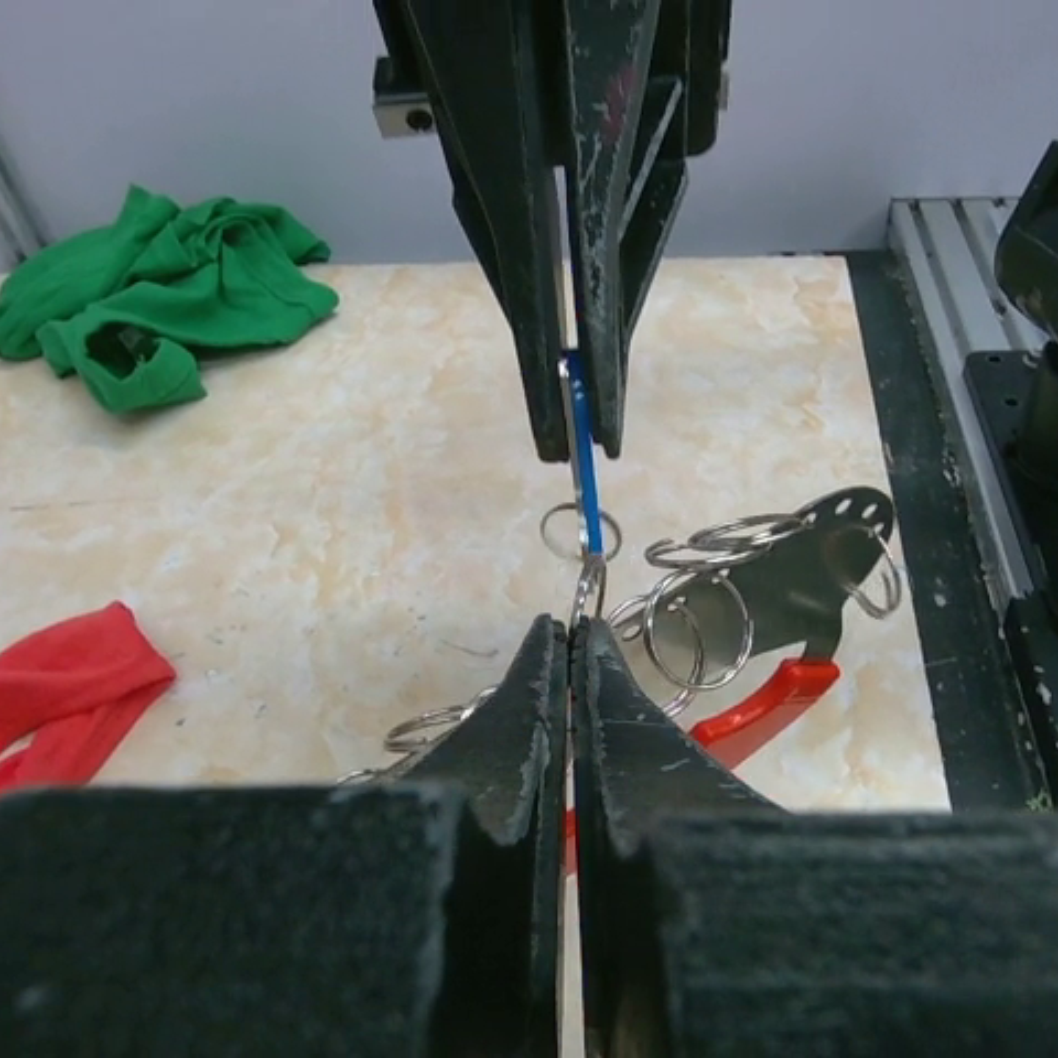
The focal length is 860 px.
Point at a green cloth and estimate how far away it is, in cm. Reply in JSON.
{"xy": [164, 287], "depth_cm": 56.3}
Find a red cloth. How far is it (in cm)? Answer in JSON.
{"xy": [69, 684], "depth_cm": 34.7}
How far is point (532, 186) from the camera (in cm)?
14.3
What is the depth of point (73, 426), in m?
0.525
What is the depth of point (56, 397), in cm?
55.1
